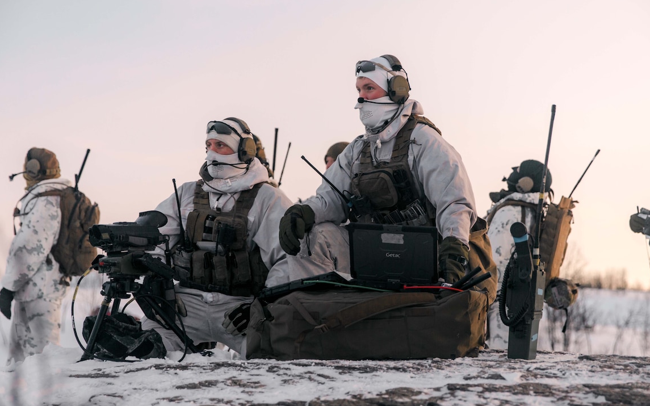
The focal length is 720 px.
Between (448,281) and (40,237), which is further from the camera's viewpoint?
(40,237)

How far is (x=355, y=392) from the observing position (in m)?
2.51

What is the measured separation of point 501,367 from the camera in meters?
3.07

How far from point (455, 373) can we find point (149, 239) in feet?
7.11

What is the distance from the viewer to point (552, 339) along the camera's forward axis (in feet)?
57.5

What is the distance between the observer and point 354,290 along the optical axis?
12.4ft

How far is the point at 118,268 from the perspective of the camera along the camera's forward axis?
4077mm

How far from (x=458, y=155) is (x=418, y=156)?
26 centimetres

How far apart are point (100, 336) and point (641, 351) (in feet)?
53.7

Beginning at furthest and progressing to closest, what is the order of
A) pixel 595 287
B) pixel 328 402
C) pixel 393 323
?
1. pixel 595 287
2. pixel 393 323
3. pixel 328 402

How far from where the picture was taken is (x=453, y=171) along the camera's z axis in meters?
4.33

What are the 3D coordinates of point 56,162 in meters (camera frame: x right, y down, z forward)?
(-3.11, -0.47, 8.35)

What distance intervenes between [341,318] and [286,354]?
36 centimetres

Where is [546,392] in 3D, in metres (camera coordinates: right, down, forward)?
(0.76, 0.65, 2.46)

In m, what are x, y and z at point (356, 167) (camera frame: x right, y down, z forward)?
(0.22, -0.24, 4.90)

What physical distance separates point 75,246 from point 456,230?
5345 millimetres

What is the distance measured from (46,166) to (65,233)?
822 millimetres

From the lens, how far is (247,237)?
5.41 metres

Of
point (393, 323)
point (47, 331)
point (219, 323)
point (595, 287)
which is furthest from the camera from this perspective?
point (595, 287)

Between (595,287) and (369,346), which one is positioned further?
(595,287)

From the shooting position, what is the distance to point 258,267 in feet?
17.7

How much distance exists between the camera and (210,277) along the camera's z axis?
5.33m

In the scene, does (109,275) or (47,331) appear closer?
(109,275)
